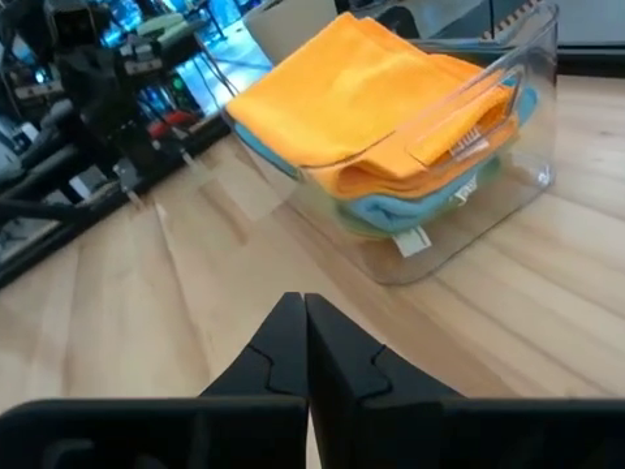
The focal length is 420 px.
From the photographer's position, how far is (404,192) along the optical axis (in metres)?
0.27

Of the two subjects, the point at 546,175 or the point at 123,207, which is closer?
the point at 546,175

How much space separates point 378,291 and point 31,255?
0.63 m

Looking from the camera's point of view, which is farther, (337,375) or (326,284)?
(326,284)

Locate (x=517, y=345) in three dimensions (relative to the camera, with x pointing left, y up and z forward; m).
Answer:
(-0.106, -0.058, 0.229)

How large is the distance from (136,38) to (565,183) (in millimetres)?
496

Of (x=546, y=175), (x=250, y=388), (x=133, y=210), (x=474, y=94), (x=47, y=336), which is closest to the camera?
(x=250, y=388)

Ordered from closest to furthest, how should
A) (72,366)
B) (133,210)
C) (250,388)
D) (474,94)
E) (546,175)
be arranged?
(250,388) → (474,94) → (546,175) → (72,366) → (133,210)

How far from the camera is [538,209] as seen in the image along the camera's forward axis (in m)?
0.30

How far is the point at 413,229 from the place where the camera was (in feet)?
0.95

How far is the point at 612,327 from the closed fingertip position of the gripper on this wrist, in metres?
0.18

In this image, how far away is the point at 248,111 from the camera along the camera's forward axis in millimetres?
370

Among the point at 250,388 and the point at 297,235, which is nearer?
the point at 250,388

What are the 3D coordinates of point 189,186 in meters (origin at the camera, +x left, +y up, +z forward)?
(0.188, 0.072, 0.627)

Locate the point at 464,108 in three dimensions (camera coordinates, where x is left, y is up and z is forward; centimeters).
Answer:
(-9.0, 7.6, 26.4)

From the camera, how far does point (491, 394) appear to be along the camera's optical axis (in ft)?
0.71

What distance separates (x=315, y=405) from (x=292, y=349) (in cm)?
2.2

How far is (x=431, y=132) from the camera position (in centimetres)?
26.4

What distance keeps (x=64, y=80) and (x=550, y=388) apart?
53.3cm

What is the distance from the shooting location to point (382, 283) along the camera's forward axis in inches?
11.85

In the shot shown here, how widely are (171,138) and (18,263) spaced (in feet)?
1.08

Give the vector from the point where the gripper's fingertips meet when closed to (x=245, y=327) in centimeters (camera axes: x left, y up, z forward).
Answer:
(5.2, -5.4, 21.7)

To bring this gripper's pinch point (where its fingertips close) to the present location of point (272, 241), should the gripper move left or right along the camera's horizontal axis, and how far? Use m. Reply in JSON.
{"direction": "left", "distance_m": 0.038}

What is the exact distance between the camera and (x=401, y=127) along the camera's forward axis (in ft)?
0.82

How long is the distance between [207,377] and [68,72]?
387mm

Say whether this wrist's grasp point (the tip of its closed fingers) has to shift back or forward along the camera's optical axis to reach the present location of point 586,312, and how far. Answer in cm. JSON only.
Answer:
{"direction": "forward", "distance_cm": 11.9}

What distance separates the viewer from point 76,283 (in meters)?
0.54
